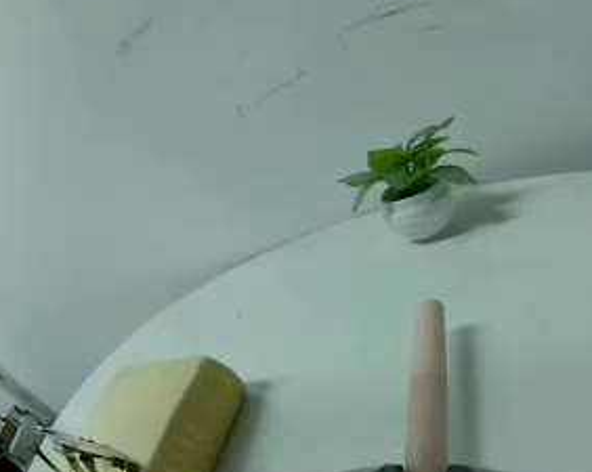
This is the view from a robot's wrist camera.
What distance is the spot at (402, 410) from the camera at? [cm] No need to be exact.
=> Close to 14 cm.
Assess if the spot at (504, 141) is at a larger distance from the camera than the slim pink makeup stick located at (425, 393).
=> yep
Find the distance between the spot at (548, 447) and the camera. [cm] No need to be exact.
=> Around 8 cm.
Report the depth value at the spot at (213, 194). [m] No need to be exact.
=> The camera is 0.45 m from the spot at (213, 194).
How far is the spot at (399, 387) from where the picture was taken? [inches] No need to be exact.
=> It's about 6 in away.
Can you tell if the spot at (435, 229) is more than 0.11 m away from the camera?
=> yep
